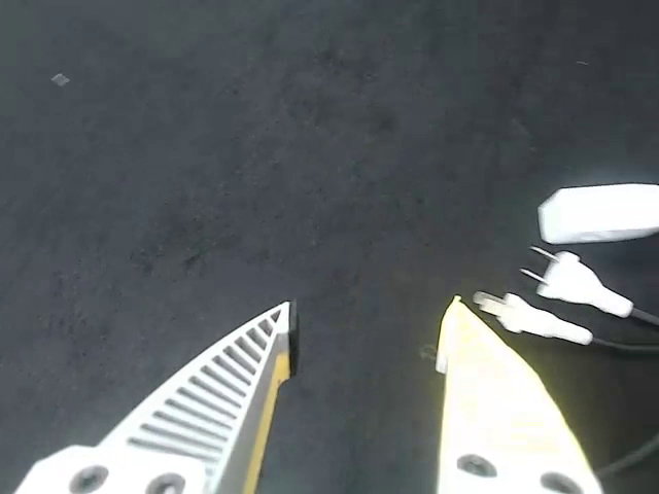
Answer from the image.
The surface at column 297, row 111 lies at roughly 26.8 cm from the camera.
Measured point to point, the surface at column 141, row 364 and the surface at column 157, row 92 are 15.8 cm apart.
The camera is separated from the surface at column 113, row 377 by 25.1 cm.
Measured from the camera, the surface at column 157, row 92 is 28.1 cm away.
The surface at column 586, row 72 lies at roughly 25.5 cm from the camera.
The surface at column 336, row 94 sits 26.7 cm from the camera.
The surface at column 141, row 364 is at a depth of 25.1 cm.
